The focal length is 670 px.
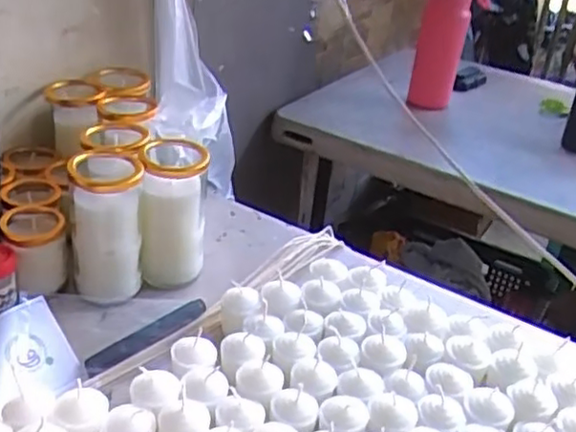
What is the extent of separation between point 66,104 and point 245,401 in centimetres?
44.8

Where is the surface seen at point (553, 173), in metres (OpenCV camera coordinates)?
(0.437, -0.070, 1.113)

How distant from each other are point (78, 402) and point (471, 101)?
1.121 m

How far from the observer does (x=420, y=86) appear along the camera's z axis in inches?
50.98

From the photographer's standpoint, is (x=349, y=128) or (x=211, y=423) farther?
(x=349, y=128)

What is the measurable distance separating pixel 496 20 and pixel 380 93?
1.590 m

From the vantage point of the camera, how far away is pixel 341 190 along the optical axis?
190.5cm

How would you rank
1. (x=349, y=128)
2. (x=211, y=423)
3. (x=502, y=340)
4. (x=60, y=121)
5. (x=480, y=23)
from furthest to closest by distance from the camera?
(x=480, y=23)
(x=349, y=128)
(x=60, y=121)
(x=502, y=340)
(x=211, y=423)

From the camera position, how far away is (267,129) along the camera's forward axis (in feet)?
3.869

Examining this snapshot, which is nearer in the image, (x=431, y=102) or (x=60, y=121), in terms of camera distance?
(x=60, y=121)

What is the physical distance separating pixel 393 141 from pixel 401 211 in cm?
31.0

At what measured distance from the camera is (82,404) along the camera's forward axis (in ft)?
1.635

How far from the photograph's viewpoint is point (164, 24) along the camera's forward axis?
0.890 meters

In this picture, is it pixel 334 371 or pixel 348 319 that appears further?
pixel 348 319

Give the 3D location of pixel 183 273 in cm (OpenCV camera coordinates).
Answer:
(-11.1, 6.2, 71.2)

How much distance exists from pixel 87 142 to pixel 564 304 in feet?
3.226

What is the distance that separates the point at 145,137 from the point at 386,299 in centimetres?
29.8

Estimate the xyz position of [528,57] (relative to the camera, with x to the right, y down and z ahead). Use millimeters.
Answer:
(959, -630, 2695)

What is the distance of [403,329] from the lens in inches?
24.71

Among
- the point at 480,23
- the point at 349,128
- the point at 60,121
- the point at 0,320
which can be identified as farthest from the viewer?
the point at 480,23

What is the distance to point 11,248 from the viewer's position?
633mm

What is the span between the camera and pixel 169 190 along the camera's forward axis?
2.146 feet

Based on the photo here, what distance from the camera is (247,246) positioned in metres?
0.819
